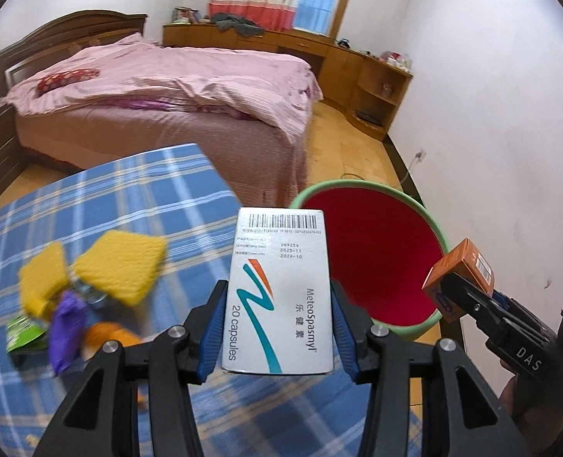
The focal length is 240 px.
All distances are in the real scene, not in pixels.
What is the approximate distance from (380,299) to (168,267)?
371 mm

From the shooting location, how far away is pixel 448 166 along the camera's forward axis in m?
1.109

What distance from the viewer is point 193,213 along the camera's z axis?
0.267 meters

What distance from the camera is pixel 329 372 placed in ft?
0.281

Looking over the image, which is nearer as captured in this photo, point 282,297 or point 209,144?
point 282,297

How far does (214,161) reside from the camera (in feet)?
2.509

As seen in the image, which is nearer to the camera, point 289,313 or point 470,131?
point 289,313

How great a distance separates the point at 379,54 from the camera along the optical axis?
2.315 meters

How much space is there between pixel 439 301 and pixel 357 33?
11.328ft

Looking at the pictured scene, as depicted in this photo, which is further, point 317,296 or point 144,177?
point 144,177

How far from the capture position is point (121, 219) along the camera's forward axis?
235mm

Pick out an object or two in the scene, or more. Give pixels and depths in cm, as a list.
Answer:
- bin (377, 264): 40.7 cm
- bed (161, 98): 68.8 cm
- orange box (462, 271): 13.6 cm

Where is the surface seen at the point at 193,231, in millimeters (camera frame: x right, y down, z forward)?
(-97, 4, 249)

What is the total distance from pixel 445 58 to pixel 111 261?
6.860 feet

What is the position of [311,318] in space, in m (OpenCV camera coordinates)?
(0.014, 0.040, 0.100)

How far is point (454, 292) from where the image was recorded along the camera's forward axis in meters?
0.134

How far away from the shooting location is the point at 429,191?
1.269 meters

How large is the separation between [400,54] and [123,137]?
2.787 metres
